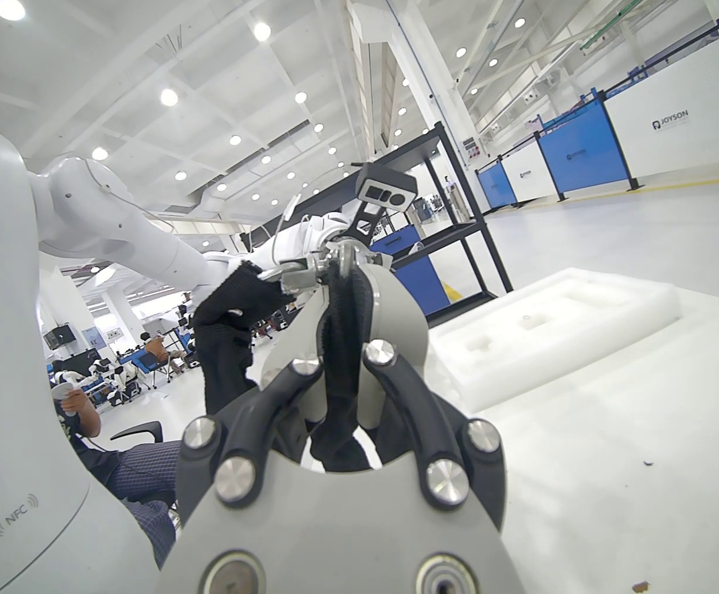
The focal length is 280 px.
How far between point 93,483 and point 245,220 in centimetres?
599.5

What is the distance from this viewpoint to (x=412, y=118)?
211.64 inches

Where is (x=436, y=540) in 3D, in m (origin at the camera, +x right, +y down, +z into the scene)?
(0.014, 0.046, 0.052)

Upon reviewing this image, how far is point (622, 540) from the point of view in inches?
7.27

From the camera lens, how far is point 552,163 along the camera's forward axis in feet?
11.304

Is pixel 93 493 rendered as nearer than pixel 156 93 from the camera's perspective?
Yes

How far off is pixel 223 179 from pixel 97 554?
239.86 inches

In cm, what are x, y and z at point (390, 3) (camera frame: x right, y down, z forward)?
(35.6, -338.5, 300.8)

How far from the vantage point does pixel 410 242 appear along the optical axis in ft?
7.021

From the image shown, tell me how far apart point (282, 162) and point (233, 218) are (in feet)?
4.887

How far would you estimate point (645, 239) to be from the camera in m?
1.856

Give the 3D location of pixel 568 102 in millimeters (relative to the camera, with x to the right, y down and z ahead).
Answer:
(3722, -3442, 4756)

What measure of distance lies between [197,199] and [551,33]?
711.5cm

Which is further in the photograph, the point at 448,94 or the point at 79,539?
the point at 448,94

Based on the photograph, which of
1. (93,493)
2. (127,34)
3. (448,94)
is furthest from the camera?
(448,94)

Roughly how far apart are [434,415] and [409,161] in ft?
3.525

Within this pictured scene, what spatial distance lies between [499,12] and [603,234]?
388.1 cm

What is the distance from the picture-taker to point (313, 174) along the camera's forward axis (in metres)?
5.668

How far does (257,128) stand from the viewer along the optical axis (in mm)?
4536

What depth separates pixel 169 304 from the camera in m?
5.292

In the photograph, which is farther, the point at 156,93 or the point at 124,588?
the point at 156,93

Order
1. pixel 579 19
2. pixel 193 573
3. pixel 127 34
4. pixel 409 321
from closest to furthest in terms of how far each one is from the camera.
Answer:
pixel 193 573 → pixel 409 321 → pixel 127 34 → pixel 579 19

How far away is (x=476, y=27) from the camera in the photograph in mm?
4104
